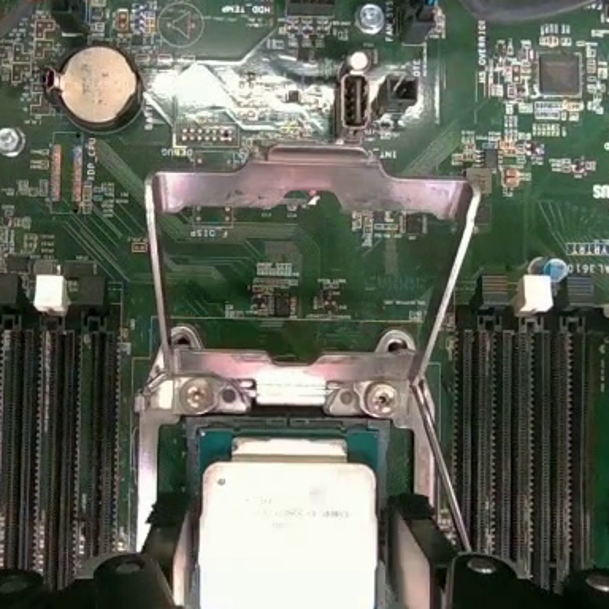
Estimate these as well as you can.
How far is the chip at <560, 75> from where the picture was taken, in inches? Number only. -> 6.6
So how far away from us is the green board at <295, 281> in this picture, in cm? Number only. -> 16.4
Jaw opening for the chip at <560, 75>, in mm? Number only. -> 12
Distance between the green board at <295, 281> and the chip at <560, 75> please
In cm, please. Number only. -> 9.0
